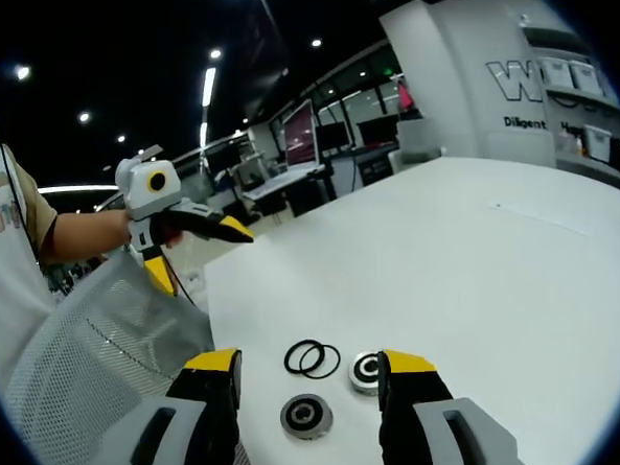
Could you estimate how far point (x=464, y=355) is from the camera? (Unit: m)

0.145

What depth would a depth sensor at the camera report for point (x=263, y=122)? (Unit: m)

4.253

Estimate the extra distance from the camera to point (x=277, y=190) compared with point (x=307, y=329). (Unit: m)

0.433

What's the depth of point (x=248, y=318) in this frame? (Unit: m)

0.301

What depth does the camera see point (x=217, y=110) at? (Unit: m)

3.277

